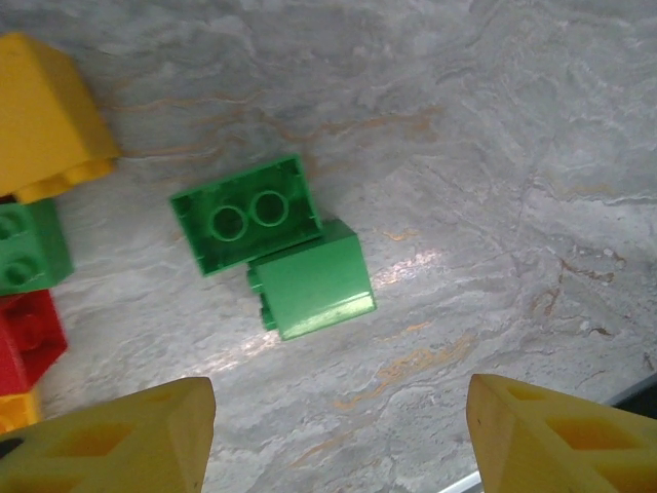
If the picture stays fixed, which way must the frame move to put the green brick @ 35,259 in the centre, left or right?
left
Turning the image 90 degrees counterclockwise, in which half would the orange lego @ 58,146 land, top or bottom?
bottom
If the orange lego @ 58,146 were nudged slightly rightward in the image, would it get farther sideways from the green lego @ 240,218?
no
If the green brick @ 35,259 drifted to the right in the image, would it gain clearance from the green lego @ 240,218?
no
